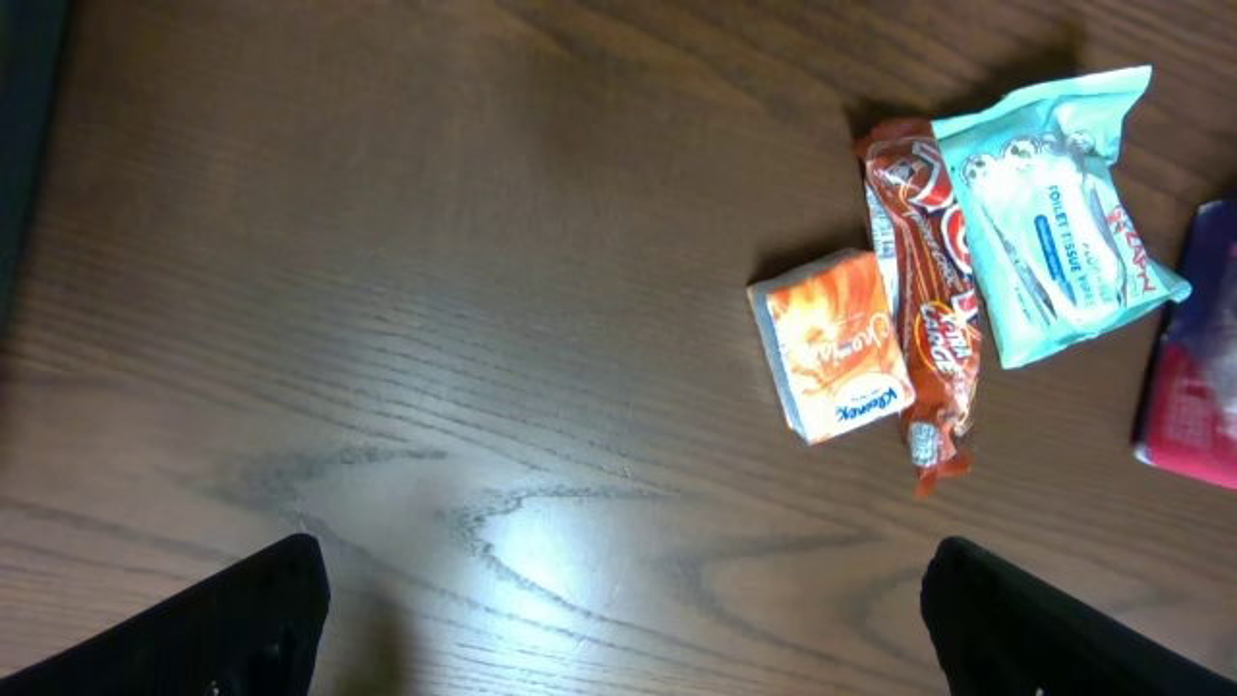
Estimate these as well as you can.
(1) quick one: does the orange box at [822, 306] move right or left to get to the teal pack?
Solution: right
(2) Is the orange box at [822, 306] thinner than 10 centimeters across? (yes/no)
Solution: yes
